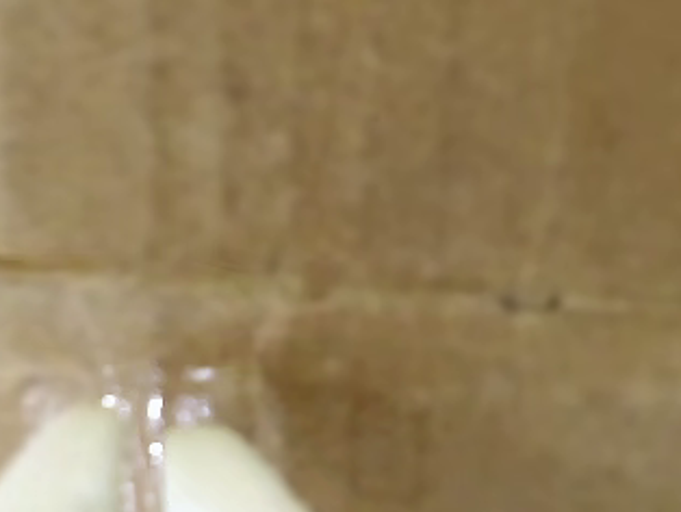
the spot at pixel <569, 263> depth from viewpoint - 0.085 m
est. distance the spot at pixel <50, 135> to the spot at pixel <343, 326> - 0.016 m
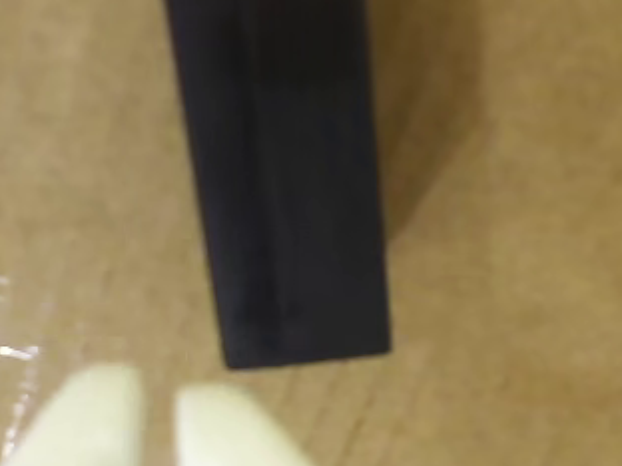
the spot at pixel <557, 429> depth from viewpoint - 0.153 m
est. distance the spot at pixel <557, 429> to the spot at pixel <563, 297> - 0.014 m
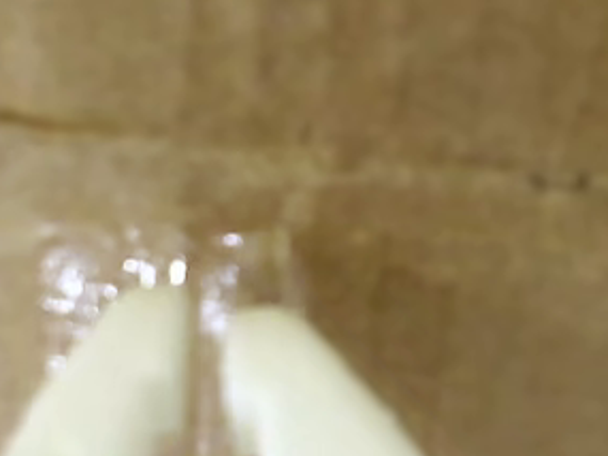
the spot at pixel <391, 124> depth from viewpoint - 0.084 m
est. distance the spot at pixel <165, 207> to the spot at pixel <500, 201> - 0.015 m
